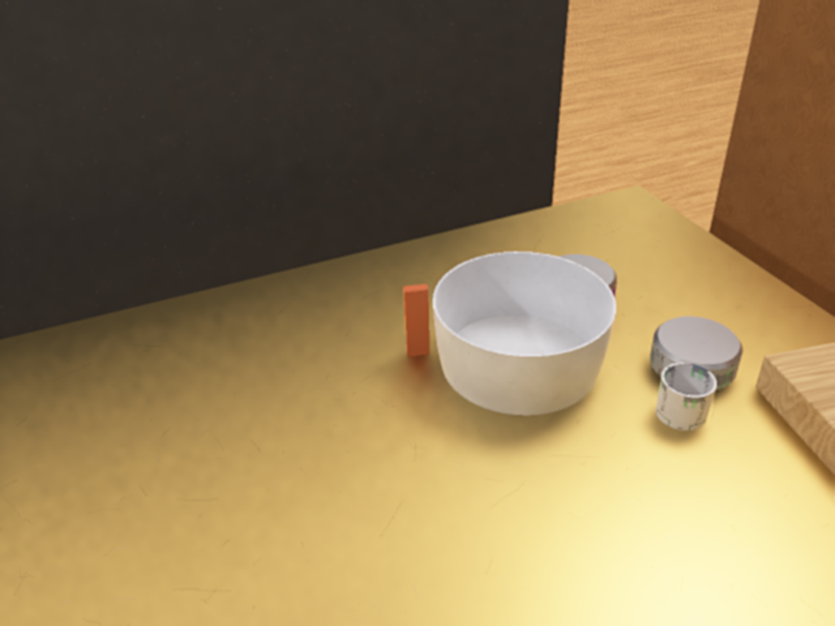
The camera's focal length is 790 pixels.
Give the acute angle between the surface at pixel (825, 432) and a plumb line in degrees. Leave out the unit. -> 0
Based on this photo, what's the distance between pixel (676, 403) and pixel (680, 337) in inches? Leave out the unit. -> 3.7
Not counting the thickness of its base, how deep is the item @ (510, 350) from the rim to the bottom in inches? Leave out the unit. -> 3.0
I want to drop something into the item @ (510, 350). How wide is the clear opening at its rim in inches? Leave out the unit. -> 6.8
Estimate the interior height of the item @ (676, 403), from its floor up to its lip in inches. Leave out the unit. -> 1.4
